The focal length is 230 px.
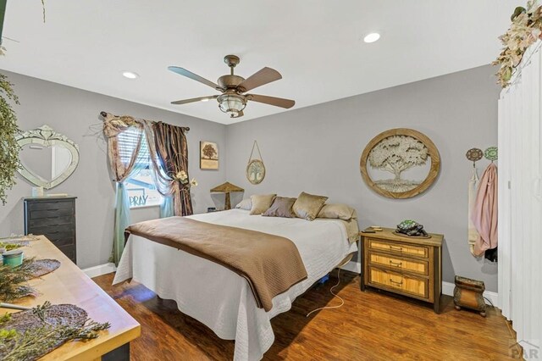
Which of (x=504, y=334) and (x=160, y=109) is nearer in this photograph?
(x=504, y=334)

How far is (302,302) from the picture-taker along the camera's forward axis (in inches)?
103

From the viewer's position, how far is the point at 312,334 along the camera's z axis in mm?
2072

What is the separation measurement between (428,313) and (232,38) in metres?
3.26

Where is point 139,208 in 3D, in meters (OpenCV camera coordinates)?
(-2.13, 0.45, 3.79)

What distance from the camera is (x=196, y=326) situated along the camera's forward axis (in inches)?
85.4

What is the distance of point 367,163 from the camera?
10.9 ft

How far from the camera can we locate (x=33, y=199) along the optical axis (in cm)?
258

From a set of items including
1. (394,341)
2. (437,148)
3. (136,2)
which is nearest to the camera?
(136,2)

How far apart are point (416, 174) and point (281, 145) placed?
220 cm

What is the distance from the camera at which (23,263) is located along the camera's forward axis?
1256 mm

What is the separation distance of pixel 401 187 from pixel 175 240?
2.78m

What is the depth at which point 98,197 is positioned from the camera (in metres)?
3.32

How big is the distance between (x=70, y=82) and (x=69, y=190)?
1.38m

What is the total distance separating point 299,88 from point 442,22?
163 centimetres

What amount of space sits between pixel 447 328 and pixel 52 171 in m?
4.67

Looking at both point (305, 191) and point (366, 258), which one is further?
point (305, 191)

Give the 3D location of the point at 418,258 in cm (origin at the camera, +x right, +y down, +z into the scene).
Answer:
(157, 83, 249)

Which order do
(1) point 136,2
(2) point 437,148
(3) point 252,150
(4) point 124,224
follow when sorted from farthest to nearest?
1. (3) point 252,150
2. (4) point 124,224
3. (2) point 437,148
4. (1) point 136,2

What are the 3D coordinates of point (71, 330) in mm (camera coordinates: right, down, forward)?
(-623, 467, 731)

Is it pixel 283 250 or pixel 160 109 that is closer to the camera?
pixel 283 250

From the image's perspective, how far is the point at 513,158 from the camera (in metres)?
1.79

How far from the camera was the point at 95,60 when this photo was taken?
7.90ft
